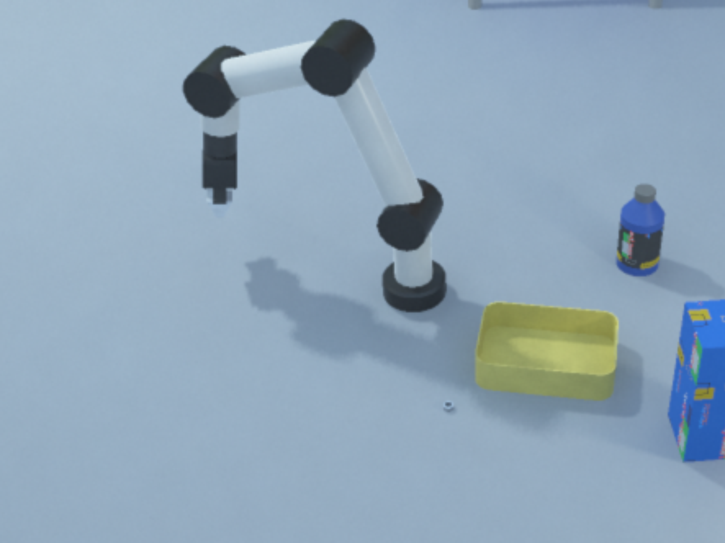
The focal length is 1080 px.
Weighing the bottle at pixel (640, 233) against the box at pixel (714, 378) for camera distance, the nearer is the box.
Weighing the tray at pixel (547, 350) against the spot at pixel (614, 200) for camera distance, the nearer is the tray at pixel (547, 350).
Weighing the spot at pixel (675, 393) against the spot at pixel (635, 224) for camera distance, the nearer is the spot at pixel (675, 393).
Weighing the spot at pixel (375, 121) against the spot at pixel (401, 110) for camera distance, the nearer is the spot at pixel (375, 121).
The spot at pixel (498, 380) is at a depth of 1.38 m.
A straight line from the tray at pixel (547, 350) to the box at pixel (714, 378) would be 0.29 m long.
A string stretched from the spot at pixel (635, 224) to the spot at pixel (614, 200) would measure 0.21 m.
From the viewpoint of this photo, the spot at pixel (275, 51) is 1.38 m away.
